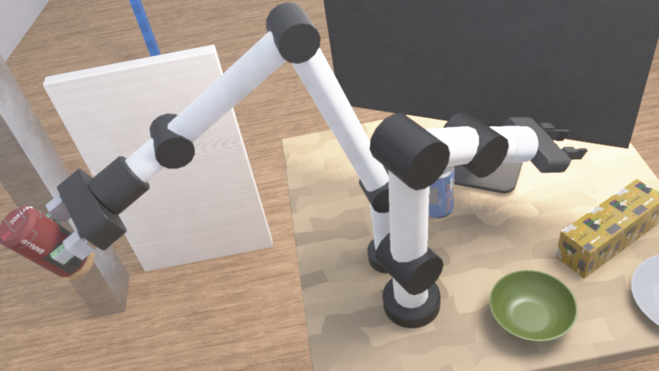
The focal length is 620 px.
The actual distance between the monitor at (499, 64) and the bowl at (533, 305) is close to 45.3 cm.
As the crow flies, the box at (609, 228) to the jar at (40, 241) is 93.6 cm.
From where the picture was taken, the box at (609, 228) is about 111.5 cm away.
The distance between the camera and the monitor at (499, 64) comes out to 118.9 cm.
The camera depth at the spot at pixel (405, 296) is 107.8 cm.
